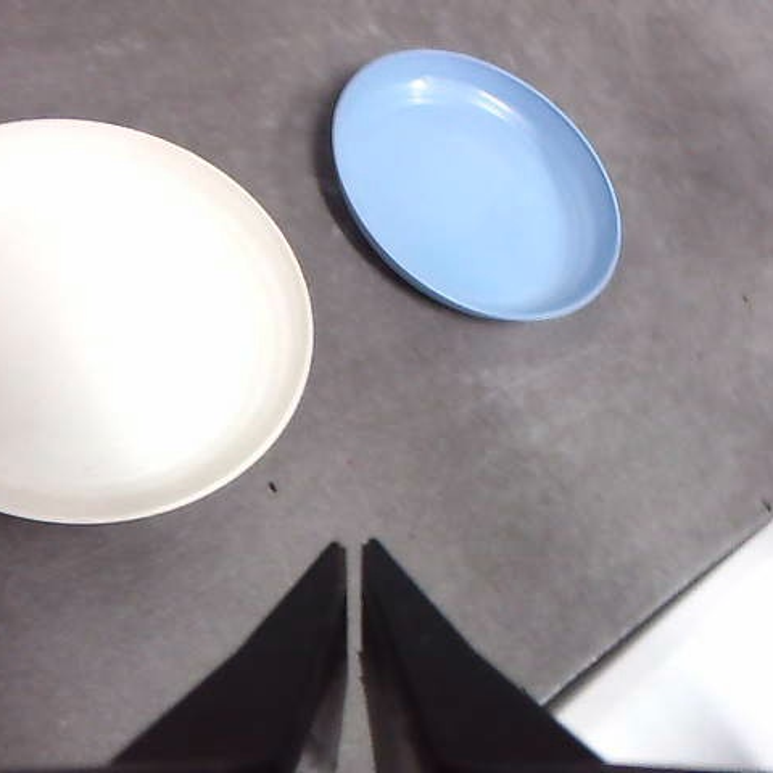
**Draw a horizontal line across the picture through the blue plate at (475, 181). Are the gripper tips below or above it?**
below

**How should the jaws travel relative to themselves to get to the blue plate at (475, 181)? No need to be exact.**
0.08 metres right, 0.03 metres up, 0.40 metres forward

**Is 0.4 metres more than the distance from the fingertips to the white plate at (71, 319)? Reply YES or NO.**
YES

